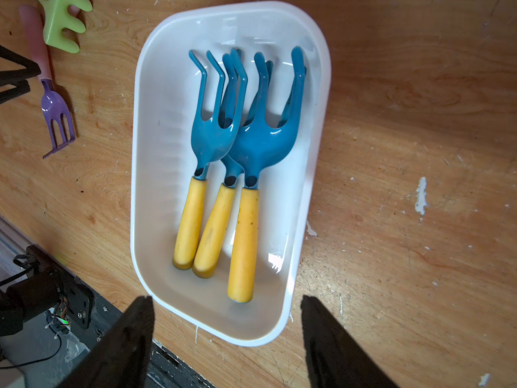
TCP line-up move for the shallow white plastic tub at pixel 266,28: 2.4 cm right and 10.8 cm up.
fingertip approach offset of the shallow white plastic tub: 13.5 cm.
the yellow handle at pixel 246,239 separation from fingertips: 11.5 cm.
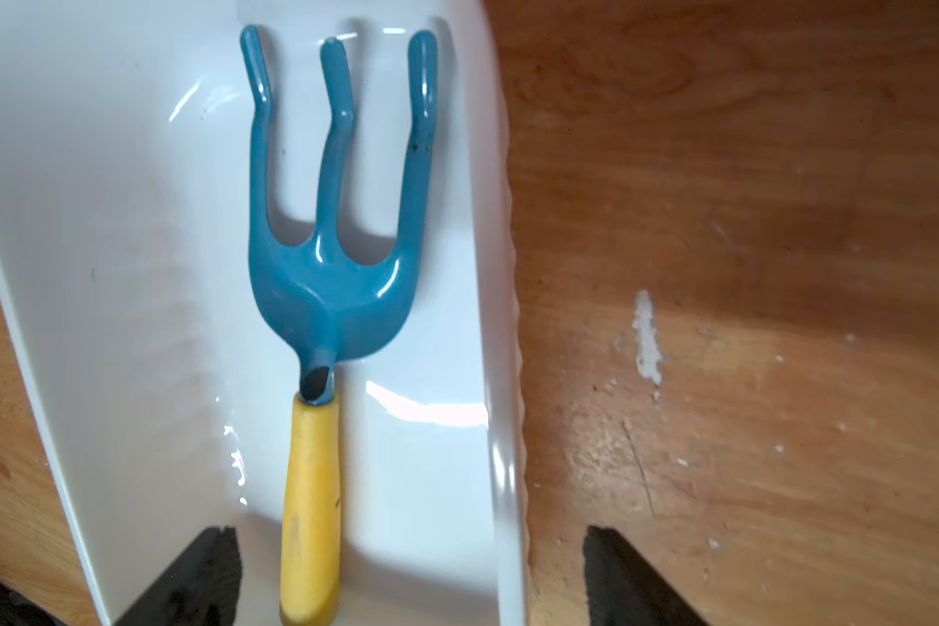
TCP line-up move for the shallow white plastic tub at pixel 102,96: 11.4 cm left and 7.4 cm up.
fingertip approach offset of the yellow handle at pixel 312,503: 6.1 cm.
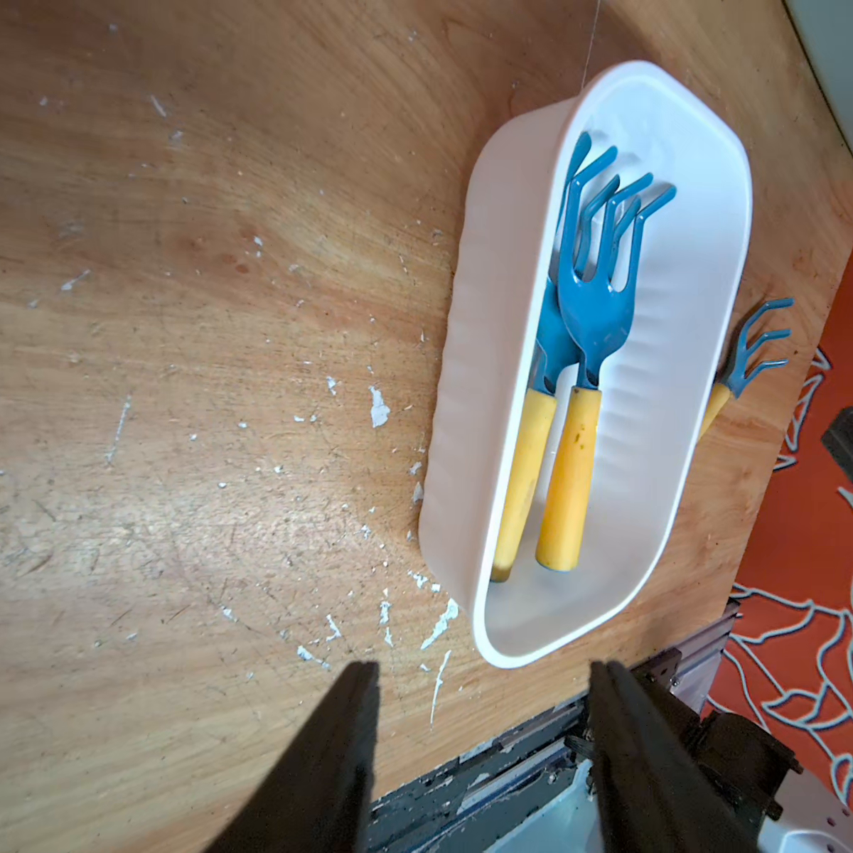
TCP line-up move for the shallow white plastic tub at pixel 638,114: 6.7 cm right and 10.2 cm up.
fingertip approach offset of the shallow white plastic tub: 17.0 cm.
